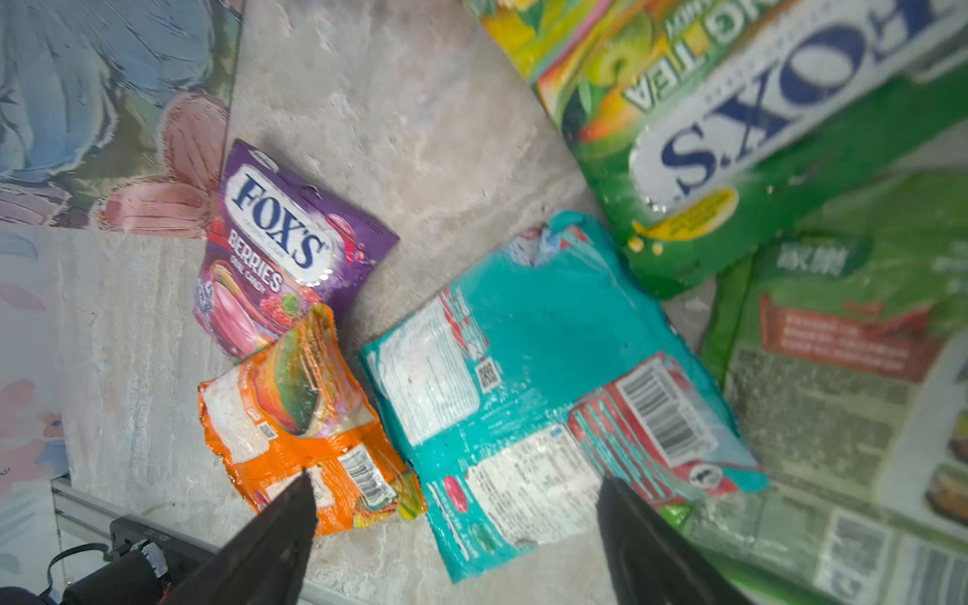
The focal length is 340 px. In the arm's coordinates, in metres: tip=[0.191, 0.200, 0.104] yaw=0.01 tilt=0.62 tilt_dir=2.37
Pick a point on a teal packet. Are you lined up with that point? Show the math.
Teal packet: pixel (539, 381)
Spot straight below the gripper: (515, 421)
Offset right in the image ≈ 0.010 m
Offset up in the image ≈ 0.018 m
Image right, in the arm's axes = (cos(yaw), sin(yaw)) = (cos(0.01), sin(0.01)) = (1.000, 0.010)
Image up, in the arm's axes = (-sin(yaw), cos(yaw)) = (-0.010, 1.000)
Move = offset right × image right + offset up × image up = 0.010 × (1.000, 0.010) + 0.018 × (-0.010, 1.000) = (0.010, 0.018) m
Target = tip + move = (0.191, 0.200) + (0.010, 0.018) = (0.201, 0.218) m
Length of the move = √(0.010² + 0.018²) = 0.021 m
Lined up (within 0.02 m)? 0.021 ≥ 0.02, so no
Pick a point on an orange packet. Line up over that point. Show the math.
Orange packet: pixel (290, 417)
Spot straight below the gripper: (515, 421)
Offset right in the image ≈ -0.124 m
Offset up in the image ≈ -0.012 m
Image right, in the arm's axes = (cos(yaw), sin(yaw)) = (cos(0.01), sin(0.01)) = (1.000, 0.010)
Image up, in the arm's axes = (-sin(yaw), cos(yaw)) = (-0.010, 1.000)
Move = offset right × image right + offset up × image up = -0.124 × (1.000, 0.010) + (-0.012) × (-0.010, 1.000) = (-0.124, -0.013) m
Target = tip + move = (0.191, 0.200) + (-0.124, -0.013) = (0.067, 0.187) m
Length of the move = √((-0.124)² + (-0.013)²) = 0.125 m
Already lined up (within 0.02 m)? 0.125 ≥ 0.02, so no
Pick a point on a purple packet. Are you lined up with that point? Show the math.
Purple packet: pixel (294, 248)
Spot straight below the gripper: (515, 421)
Offset right in the image ≈ -0.137 m
Offset up in the image ≈ 0.077 m
Image right, in the arm's axes = (cos(yaw), sin(yaw)) = (cos(0.01), sin(0.01)) = (1.000, 0.010)
Image up, in the arm's axes = (-sin(yaw), cos(yaw)) = (-0.010, 1.000)
Move = offset right × image right + offset up × image up = -0.137 × (1.000, 0.010) + 0.077 × (-0.010, 1.000) = (-0.138, 0.076) m
Target = tip + move = (0.191, 0.200) + (-0.138, 0.076) = (0.053, 0.276) m
Length of the move = √((-0.138)² + 0.076²) = 0.158 m
Lined up (within 0.02 m)? 0.158 ≥ 0.02, so no
